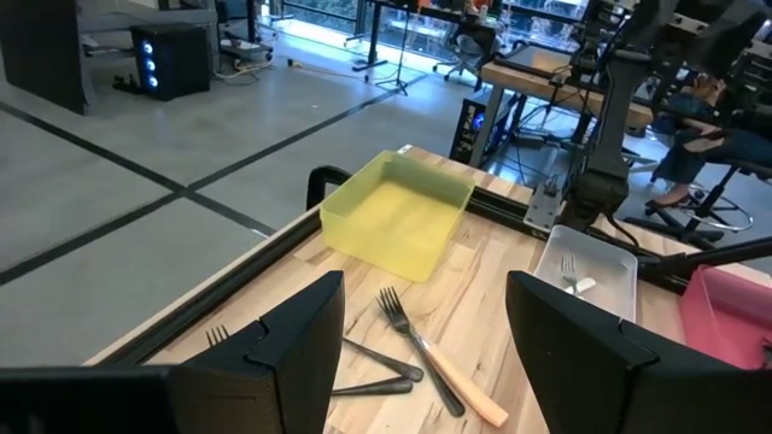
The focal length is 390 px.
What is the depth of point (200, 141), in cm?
248.9
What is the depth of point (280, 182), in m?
2.250
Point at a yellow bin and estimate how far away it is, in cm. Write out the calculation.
Location: (392, 211)
Opposite edges: (340, 188), (451, 234)
Span in the image = √((451 − 340)² + (234 − 188)²) = 120 px
Physical span ≈ 20.4 cm
Distance = focal length × physical span ÷ span in the image = 390 × 20.4 ÷ 120 = 66.3 cm
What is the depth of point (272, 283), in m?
0.506
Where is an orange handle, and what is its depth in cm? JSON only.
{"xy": [484, 404], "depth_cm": 40.1}
